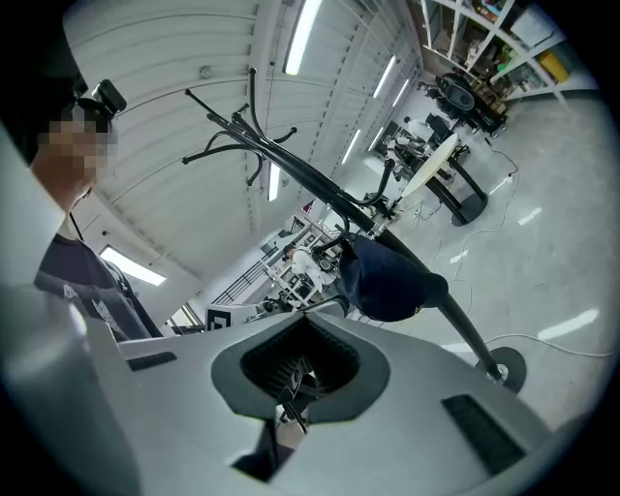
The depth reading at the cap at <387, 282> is 0.23 metres.
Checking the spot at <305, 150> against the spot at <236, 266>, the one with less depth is the spot at <305, 150>.
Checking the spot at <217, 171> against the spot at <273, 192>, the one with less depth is the spot at <217, 171>.
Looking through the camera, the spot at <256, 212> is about 3.10 metres away.
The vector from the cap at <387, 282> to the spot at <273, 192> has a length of 2.76 metres.
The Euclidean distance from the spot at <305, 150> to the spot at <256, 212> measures 1.80 metres.
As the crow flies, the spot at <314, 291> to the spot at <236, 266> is 3.08 metres.
